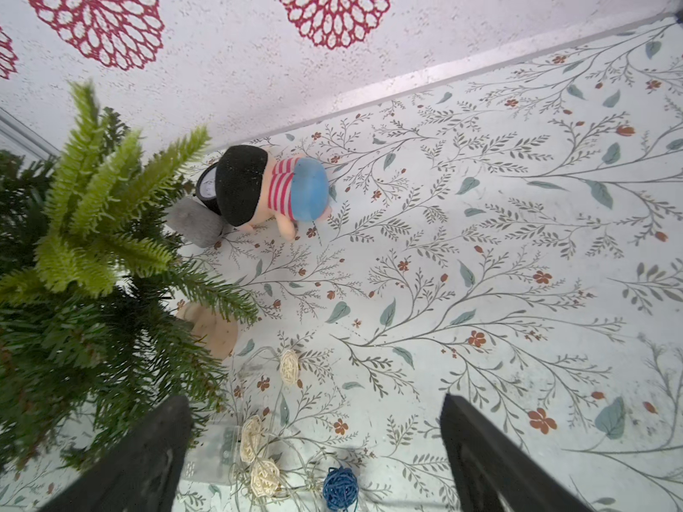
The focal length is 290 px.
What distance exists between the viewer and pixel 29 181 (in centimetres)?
18.7

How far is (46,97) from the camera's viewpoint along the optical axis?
0.526 m

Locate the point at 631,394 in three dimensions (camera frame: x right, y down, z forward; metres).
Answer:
(0.239, 0.107, 0.263)

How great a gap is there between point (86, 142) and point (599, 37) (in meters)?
0.634

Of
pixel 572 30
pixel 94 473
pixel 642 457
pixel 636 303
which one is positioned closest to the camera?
pixel 94 473

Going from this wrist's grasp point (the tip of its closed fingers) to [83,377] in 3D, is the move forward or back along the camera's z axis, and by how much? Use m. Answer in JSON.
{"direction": "forward", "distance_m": 0.073}

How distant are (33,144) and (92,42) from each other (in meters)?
0.346

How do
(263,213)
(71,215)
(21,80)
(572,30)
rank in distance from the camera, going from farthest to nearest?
(21,80) > (572,30) > (263,213) > (71,215)

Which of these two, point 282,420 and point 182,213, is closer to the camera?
point 282,420

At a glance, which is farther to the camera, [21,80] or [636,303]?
[21,80]

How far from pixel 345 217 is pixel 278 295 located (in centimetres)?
14.3

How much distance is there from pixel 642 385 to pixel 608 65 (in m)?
0.379

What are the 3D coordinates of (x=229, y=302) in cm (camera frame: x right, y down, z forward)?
(-10.4, 4.0, 25.6)

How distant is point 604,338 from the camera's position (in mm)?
282

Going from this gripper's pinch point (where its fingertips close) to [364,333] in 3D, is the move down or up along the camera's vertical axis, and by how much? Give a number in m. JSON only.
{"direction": "down", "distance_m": 0.036}

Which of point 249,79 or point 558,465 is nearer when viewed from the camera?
point 558,465

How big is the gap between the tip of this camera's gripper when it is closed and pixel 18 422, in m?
0.186

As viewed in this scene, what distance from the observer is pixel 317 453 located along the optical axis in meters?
0.300

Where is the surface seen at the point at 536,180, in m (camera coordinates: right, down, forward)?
(0.231, -0.085, 0.365)

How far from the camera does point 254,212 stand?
41.1cm

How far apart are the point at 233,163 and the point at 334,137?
19.2 centimetres

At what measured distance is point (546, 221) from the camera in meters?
0.341

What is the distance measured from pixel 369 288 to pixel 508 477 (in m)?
0.295

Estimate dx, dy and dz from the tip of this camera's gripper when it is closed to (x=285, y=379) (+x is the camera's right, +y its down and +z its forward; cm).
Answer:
(-6.1, 8.9, 24.6)

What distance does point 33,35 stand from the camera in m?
0.435

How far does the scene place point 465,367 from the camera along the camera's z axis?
0.987ft

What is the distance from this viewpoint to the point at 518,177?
0.374 meters
